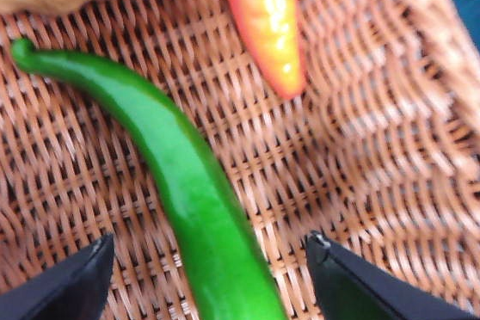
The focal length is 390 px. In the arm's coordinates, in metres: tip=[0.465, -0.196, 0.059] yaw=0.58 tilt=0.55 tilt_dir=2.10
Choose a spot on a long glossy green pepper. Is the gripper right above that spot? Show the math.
Long glossy green pepper: at (198, 209)
Where the gripper would land: (211, 245)
Gap right in the image ≈ -0.004 m
Gap up in the image ≈ 0.012 m
Image right, in the arm's axes = (cos(yaw), sin(yaw)) = (cos(0.58), sin(0.58)) = (0.836, 0.548)
Image up, in the arm's axes = (-sin(yaw), cos(yaw)) = (-0.548, 0.836)
Move = gap right × image right + gap up × image up = -0.004 × (0.836, 0.548) + 0.012 × (-0.548, 0.836) = (-0.010, 0.008) m
New position = tip + move = (0.465, -0.196) + (-0.010, 0.008) = (0.455, -0.188) m
Length of the move = √((-0.010)² + 0.008²) = 0.013 m
Lined up (within 0.02 m)? 0.013 < 0.02, so yes
